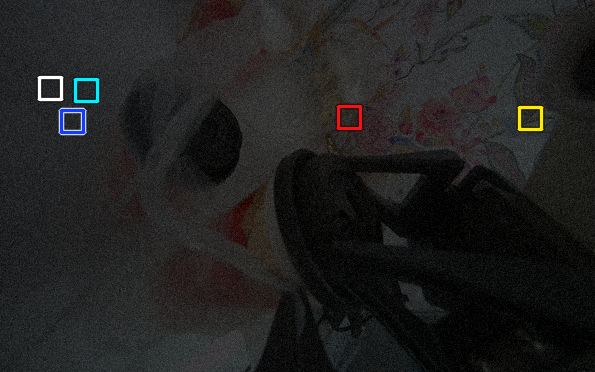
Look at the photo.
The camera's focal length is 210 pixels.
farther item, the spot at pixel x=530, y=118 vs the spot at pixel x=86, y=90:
The spot at pixel x=530, y=118.
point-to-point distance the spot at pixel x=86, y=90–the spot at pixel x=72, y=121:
4.9 cm.
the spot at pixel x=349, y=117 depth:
79.1 cm.
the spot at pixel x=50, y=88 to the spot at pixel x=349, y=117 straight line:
74.7 cm.
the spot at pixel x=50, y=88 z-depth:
24.4 cm.
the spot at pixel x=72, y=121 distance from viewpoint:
24.9 cm.
